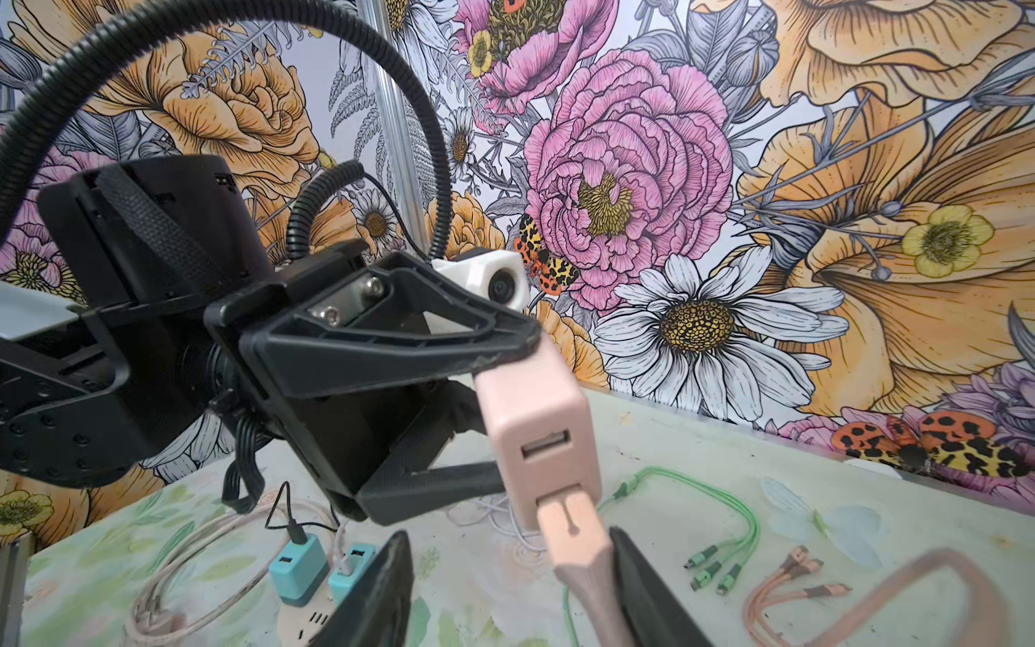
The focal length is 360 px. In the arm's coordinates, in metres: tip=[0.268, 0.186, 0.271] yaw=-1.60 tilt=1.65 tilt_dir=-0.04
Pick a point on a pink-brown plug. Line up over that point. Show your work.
Pink-brown plug: pixel (532, 426)
Spot straight below the gripper: (510, 545)
Gap right in the picture: about 0.009 m
Gap up in the picture: about 0.004 m
Picture right, in the arm's axes = (cos(yaw), sin(yaw)) = (cos(-1.60), sin(-1.60)) = (-0.029, -1.000)
Picture up, in the arm's axes = (-sin(yaw), cos(yaw)) = (1.000, -0.029)
Move = gap right * picture right + gap up * picture up = 0.009 * (-0.029, -1.000) + 0.004 * (1.000, -0.029) = (0.004, -0.009) m
New position = tip + move = (0.268, 0.186) + (0.004, -0.009) = (0.272, 0.177) m
Length of the move = sqrt(0.004^2 + (-0.009)^2) = 0.010 m
Lined up to begin with (within 0.02 m)? 0.010 < 0.02, so yes
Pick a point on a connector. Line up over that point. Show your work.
Connector: pixel (572, 532)
Spot straight below the gripper: (510, 545)
Gap right in the picture: about 0.016 m
Gap up in the picture: about -0.005 m (measured parallel to the ground, though from here the point appears above the landing spot)
Picture right, in the arm's axes = (cos(yaw), sin(yaw)) = (cos(-1.60), sin(-1.60)) = (-0.029, -1.000)
Picture up, in the arm's axes = (-sin(yaw), cos(yaw)) = (1.000, -0.029)
Move = gap right * picture right + gap up * picture up = 0.016 * (-0.029, -1.000) + (-0.005) * (1.000, -0.029) = (-0.005, -0.016) m
New position = tip + move = (0.268, 0.186) + (-0.005, -0.016) = (0.263, 0.170) m
Length of the move = sqrt((-0.005)^2 + (-0.016)^2) = 0.017 m
Lined up to begin with (within 0.02 m)? 0.017 < 0.02, so yes
